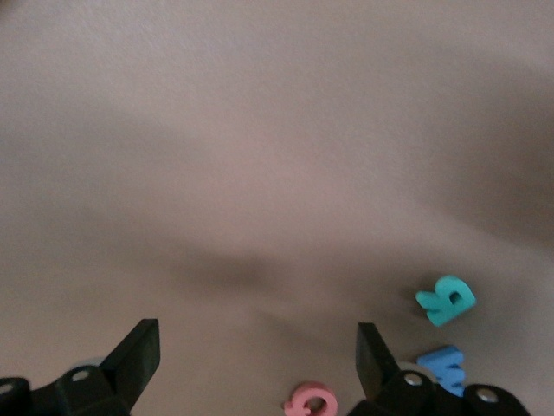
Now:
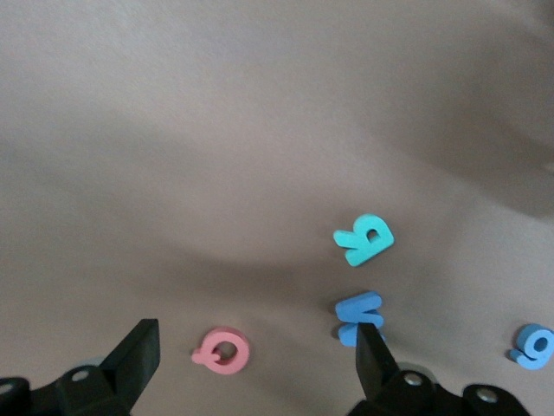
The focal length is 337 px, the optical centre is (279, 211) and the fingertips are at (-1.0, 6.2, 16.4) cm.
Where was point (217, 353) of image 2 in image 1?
[308, 407]
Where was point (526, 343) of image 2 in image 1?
out of view
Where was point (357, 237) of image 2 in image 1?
[440, 298]
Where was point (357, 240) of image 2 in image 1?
[439, 302]
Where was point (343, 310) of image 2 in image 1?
[425, 364]
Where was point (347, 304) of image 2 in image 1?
[429, 358]
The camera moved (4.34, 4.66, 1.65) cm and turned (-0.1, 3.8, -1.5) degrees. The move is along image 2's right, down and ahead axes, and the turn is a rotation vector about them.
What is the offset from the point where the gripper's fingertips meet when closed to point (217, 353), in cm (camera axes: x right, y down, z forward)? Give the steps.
In image 1: (308, 407)
Lens distortion: small
With the camera's turn undone = (308, 407) rotated by (0.1, -3.8, 1.5) degrees = (280, 406)
Shift in x = 280 - 217 = 63 px
Pixels from centre = 280 - 279 = 1 px
Depth = (focal length * move right - pixels from centre * move ahead) / shift = (337 * 4.34 - 1 * 1.65) / 63 = (1462.58 - 1.65) / 63 = 1460.93 / 63 = 23.2 cm
Right of the camera = (x - centre x) * depth / focal length = (217 - 279) * 23.2 / 337 = -4.3 cm
Down from the camera = (y - centre y) * depth / focal length = (353 - 211) * 23.2 / 337 = 9.8 cm
Offset = (right, down, depth) - fingertips = (-4.3, 9.8, 23.2) - (-1.0, 6.2, 16.4) = (-3.3, 3.6, 6.8) cm
If I closed now, would that point be between the fingertips? no
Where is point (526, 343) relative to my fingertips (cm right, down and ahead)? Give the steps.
In image 1: out of view, so can't triangulate
Depth ≈ 24.2 cm
Right of the camera ≈ 18.0 cm
Down from the camera ≈ 9.6 cm
Offset = (right, down, depth) - fingertips = (18.0, 9.6, 24.2) - (-1.0, 6.2, 16.4) = (19.0, 3.4, 7.8) cm
If I closed now, would that point be between the fingertips? no
